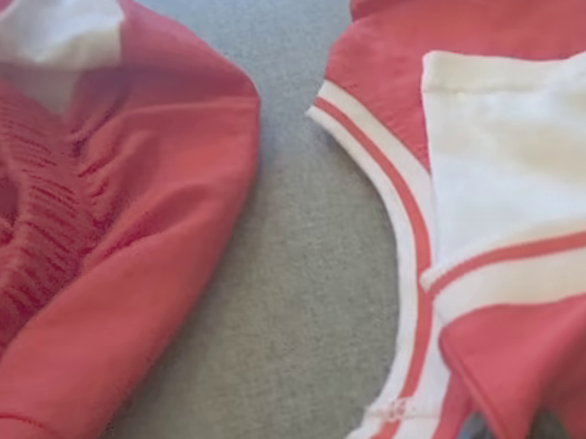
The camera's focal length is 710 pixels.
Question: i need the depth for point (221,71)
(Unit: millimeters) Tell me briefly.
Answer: Point (221,71) sits 234 mm from the camera.

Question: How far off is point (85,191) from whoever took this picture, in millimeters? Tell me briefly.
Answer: Along the camera's viewing axis, point (85,191) is 205 mm out.

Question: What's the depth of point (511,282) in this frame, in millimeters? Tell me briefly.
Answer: In this image, the depth of point (511,282) is roughly 123 mm.

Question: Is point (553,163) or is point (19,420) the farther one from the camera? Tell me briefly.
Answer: Seen from the camera, of point (553,163) and point (19,420) the further one is point (553,163).

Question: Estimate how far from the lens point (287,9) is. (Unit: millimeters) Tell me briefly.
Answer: Looking through the camera, point (287,9) is about 302 mm away.

